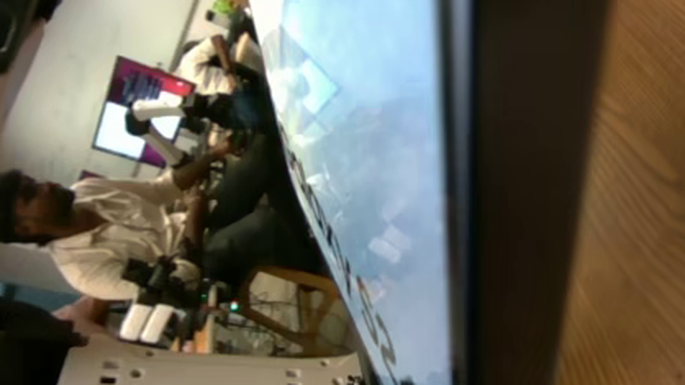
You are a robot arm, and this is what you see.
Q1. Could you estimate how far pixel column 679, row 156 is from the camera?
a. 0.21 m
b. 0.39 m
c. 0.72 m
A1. b. 0.39 m

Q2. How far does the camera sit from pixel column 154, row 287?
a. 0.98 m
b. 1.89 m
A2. b. 1.89 m

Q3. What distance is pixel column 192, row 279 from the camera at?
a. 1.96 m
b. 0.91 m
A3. a. 1.96 m

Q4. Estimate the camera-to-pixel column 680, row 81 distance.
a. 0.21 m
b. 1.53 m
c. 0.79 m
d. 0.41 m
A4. d. 0.41 m

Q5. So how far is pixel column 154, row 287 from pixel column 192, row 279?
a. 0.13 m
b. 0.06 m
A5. a. 0.13 m

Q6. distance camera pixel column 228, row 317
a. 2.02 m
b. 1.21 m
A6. a. 2.02 m

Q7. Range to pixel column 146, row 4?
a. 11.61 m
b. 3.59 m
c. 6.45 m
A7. b. 3.59 m

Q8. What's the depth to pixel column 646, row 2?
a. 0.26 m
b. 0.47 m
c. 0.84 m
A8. b. 0.47 m

